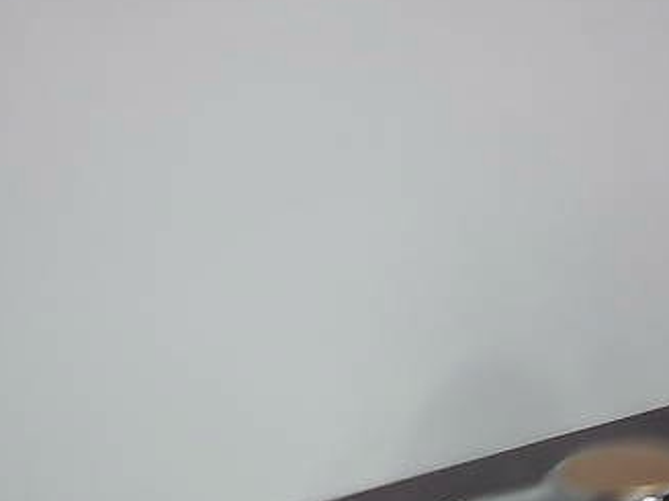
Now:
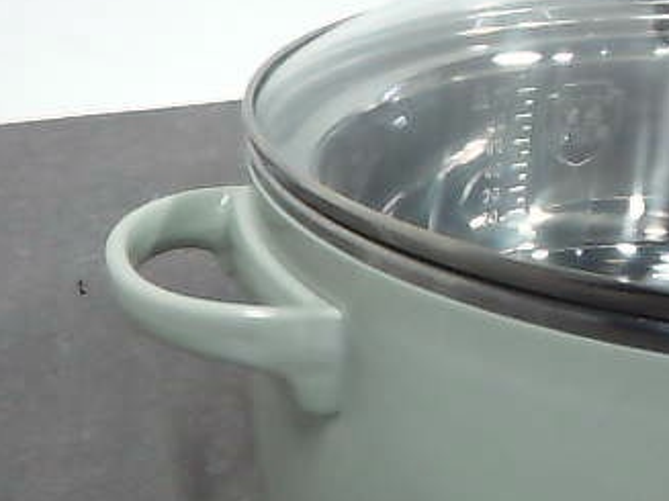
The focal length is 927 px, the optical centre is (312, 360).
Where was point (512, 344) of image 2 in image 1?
out of view
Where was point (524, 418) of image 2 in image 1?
out of view
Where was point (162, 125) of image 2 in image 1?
out of view
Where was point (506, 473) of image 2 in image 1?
out of view
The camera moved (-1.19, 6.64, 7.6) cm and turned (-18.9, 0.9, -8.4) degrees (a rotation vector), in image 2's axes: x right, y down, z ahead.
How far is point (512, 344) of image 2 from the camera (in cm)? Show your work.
Same point in image 1: out of view, so can't triangulate
Estimated depth ≈ 15.3 cm
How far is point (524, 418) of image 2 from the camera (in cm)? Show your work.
Same point in image 1: out of view, so can't triangulate
Estimated depth ≈ 15.7 cm
